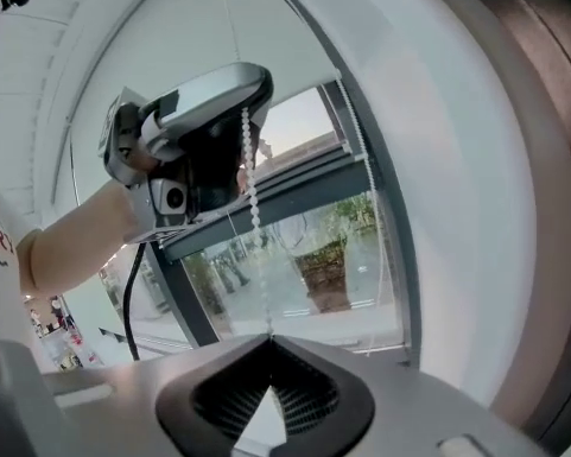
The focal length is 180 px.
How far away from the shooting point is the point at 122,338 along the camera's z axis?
121.4cm

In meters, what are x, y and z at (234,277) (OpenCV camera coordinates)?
(-0.205, 0.194, 0.682)

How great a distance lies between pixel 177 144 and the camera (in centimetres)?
13.2

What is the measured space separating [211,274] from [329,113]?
2.332 feet

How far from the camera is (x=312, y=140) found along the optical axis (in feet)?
1.40

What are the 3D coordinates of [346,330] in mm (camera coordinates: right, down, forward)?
(240, 389, 611)

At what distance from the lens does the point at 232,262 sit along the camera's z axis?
2.167ft

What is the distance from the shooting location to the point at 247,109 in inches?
4.59

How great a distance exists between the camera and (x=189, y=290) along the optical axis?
2.378 feet

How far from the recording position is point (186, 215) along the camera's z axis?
0.16 meters

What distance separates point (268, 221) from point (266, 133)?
0.782 feet

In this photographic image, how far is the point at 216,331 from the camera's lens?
31.25 inches

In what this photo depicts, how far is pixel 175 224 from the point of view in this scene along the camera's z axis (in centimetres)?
14.6

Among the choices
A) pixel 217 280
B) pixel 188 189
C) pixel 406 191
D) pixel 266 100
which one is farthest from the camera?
pixel 217 280

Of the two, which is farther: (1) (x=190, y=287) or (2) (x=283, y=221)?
(1) (x=190, y=287)

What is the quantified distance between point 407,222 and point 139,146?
478 mm

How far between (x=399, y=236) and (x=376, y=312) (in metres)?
0.33

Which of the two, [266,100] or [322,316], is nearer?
[266,100]

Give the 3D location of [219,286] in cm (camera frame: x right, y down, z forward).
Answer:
(-29.0, 25.1, 72.2)

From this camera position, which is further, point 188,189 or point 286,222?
point 286,222

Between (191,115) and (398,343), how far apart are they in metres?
0.77

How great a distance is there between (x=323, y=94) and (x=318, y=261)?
1.572ft

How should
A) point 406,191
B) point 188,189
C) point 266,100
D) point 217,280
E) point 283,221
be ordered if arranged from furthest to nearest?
point 217,280 → point 283,221 → point 406,191 → point 188,189 → point 266,100
